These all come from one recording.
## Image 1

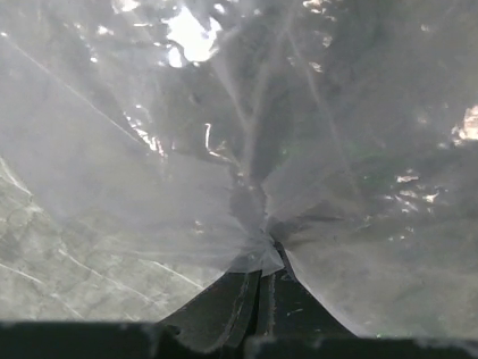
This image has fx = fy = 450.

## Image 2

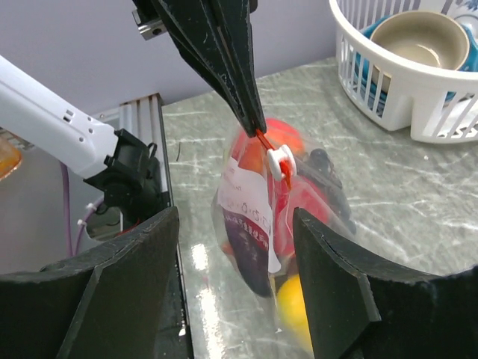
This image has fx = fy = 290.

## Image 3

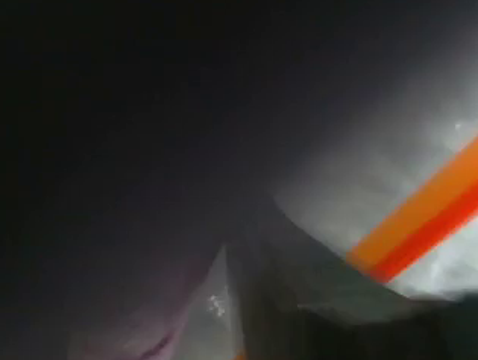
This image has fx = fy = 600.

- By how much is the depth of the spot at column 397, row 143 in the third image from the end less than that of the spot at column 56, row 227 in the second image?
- 0.397 m.
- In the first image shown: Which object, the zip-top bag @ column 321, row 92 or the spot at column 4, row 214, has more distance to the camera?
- The spot at column 4, row 214.
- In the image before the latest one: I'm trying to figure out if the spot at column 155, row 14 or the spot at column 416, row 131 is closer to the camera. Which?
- The spot at column 155, row 14.
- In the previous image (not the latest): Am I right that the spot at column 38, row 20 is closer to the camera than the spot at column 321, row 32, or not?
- Yes.
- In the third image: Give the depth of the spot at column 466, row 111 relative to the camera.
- About 0.169 m.
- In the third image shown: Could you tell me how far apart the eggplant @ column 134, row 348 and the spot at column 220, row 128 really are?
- About 0.064 m.
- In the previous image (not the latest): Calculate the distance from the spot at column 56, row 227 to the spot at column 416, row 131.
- About 0.637 m.
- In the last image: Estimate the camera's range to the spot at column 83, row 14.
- About 0.147 m.
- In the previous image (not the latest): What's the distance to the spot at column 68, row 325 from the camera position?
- About 0.061 m.
